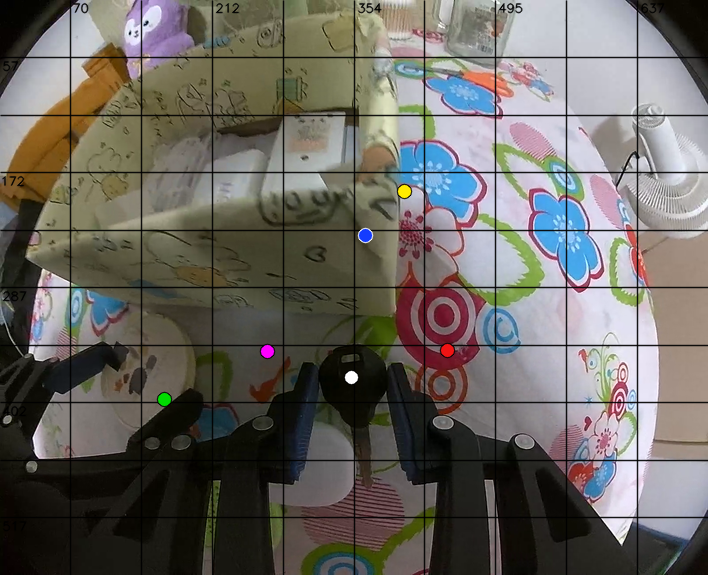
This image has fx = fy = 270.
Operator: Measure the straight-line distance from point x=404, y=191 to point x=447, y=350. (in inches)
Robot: 4.2 inches
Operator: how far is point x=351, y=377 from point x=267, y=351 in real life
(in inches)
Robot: 2.2 inches
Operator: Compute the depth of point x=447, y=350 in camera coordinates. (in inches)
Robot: 5.6 inches
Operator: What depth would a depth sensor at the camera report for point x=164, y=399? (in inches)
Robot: 4.6 inches
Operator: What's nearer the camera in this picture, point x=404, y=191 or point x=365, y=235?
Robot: point x=365, y=235
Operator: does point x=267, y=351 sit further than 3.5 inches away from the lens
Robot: yes
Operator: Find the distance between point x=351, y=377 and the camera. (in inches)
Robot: 4.7 inches
